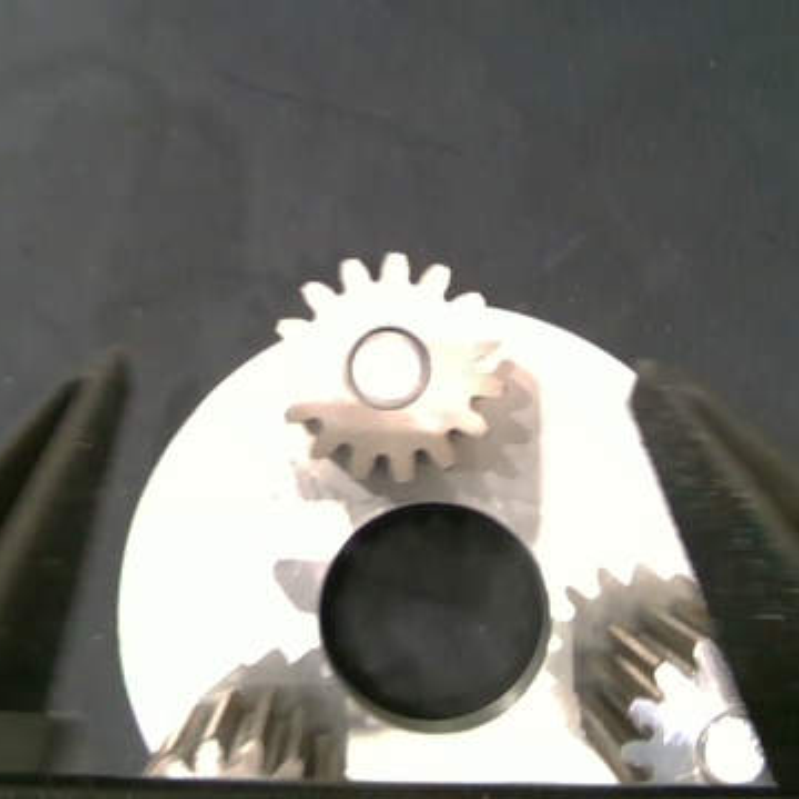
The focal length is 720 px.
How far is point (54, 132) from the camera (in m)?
0.171
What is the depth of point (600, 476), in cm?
15.1
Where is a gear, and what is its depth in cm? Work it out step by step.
Position in the image: (387, 354)
Opposite edges: (381, 270), (402, 480)
Span in pixels = √((402 - 381)² + (480 - 270)²) = 211 px
Actual span ≈ 4.4 cm
Distance = focal length · actual span / span in pixels = 720 · 4.4 / 211 = 15.0 cm
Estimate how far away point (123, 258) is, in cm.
16.9
